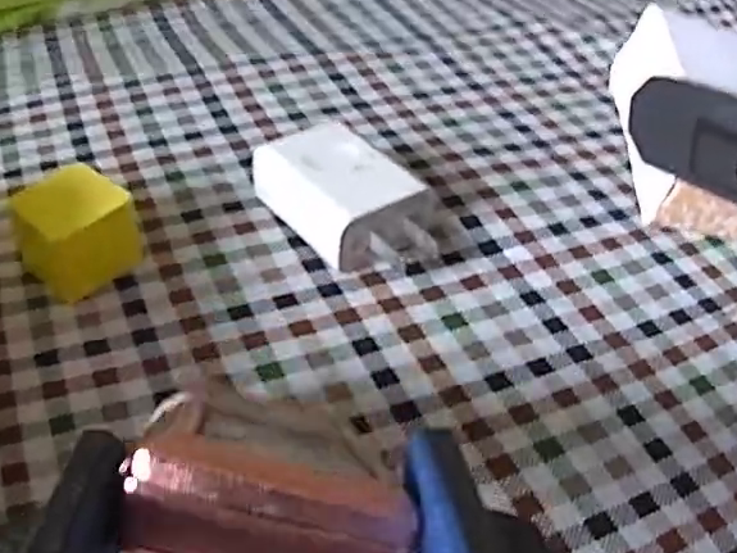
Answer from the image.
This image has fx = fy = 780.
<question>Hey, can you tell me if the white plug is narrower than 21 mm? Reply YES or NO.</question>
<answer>NO</answer>
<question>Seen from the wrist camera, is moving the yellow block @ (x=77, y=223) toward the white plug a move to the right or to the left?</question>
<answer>right</answer>
